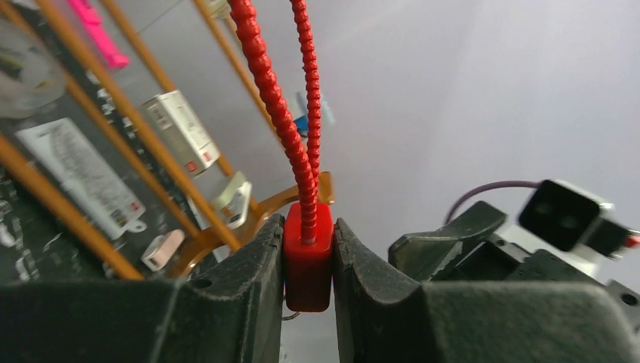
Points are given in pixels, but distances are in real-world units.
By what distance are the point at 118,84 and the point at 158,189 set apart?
0.773 ft

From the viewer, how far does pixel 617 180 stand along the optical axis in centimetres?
56.2

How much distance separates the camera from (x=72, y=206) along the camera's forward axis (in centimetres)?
41.8

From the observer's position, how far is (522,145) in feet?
1.908

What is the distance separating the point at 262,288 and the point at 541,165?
0.660 meters

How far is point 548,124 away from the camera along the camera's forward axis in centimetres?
56.7

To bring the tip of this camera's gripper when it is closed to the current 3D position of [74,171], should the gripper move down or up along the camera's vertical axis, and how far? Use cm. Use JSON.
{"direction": "up", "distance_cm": 3.6}

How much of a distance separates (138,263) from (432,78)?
1.912 feet

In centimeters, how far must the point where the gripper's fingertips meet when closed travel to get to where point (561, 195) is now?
19.4

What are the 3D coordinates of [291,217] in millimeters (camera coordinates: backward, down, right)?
(-130, 13, -9)

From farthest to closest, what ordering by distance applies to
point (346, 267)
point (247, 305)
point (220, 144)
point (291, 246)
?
point (220, 144)
point (291, 246)
point (346, 267)
point (247, 305)

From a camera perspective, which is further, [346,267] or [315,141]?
[315,141]

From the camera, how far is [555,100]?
55.8 cm

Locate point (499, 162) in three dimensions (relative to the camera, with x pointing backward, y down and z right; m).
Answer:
(-0.595, -0.041, 0.340)

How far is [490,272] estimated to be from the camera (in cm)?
22.6

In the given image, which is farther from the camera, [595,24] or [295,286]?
[595,24]

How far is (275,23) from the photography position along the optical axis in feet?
2.179

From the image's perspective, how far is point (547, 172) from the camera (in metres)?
0.581

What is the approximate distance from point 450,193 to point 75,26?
2.056ft

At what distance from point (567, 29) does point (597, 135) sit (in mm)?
186

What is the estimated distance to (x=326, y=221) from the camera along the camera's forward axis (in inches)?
4.98

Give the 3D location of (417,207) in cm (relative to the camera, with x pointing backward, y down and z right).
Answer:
(-64.7, 4.5, 20.6)

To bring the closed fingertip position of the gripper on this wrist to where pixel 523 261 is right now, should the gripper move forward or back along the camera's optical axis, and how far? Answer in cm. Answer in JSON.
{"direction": "forward", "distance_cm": 6.7}

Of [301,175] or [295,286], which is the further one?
[295,286]

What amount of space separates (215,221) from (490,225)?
34.9 cm

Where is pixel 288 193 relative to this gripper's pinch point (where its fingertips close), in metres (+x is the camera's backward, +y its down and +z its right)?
(-0.413, -0.003, -0.041)

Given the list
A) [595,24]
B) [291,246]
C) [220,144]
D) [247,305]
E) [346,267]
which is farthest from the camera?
[220,144]
